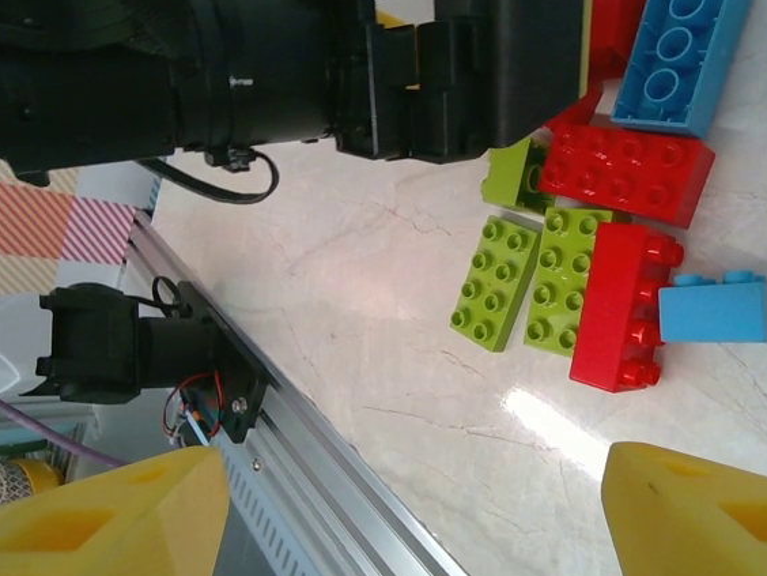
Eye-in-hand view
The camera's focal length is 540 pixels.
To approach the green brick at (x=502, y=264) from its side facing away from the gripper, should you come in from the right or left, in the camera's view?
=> right
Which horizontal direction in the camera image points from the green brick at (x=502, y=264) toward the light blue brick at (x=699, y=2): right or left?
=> right
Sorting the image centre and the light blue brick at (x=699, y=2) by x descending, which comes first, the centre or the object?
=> the object
